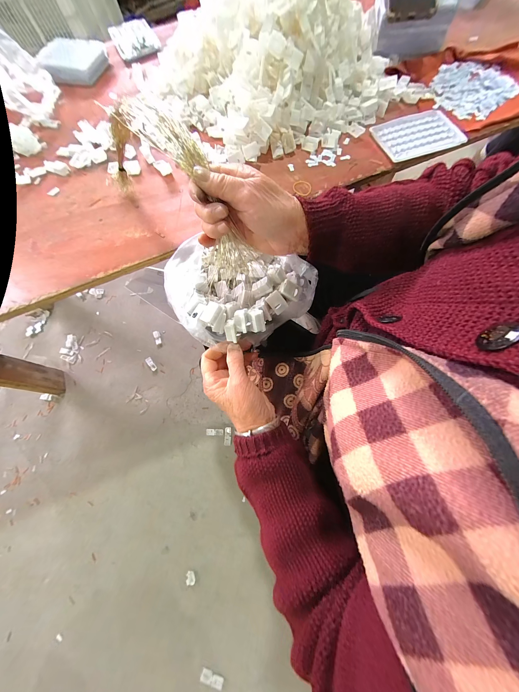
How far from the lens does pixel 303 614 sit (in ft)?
0.658

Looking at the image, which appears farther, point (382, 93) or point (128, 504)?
point (128, 504)

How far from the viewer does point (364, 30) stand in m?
0.447

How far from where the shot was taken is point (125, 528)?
0.700m

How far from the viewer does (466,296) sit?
16.7cm

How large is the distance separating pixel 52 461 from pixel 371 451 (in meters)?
1.062

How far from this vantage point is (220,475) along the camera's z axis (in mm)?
713

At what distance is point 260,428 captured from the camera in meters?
0.265

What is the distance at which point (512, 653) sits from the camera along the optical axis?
0.262 feet

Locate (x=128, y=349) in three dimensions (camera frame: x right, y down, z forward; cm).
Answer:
(-50.5, 1.4, 90.1)

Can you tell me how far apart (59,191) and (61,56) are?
41.5cm

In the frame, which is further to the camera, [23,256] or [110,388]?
[110,388]

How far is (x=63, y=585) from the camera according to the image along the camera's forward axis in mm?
668

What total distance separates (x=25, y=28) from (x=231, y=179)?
78.81 inches

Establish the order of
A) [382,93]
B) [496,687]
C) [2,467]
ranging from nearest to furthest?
[496,687]
[382,93]
[2,467]

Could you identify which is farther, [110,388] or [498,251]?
[110,388]

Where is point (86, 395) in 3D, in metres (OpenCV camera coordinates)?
(-0.630, 0.179, 0.854)

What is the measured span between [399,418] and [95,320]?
112.2 cm

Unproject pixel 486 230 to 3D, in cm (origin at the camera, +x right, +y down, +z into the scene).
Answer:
(16.5, -8.4, 17.0)

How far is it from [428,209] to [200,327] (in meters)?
0.272

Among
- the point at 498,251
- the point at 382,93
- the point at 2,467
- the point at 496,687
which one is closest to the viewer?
the point at 496,687

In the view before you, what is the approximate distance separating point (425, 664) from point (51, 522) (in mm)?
1030

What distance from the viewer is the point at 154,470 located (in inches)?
29.45
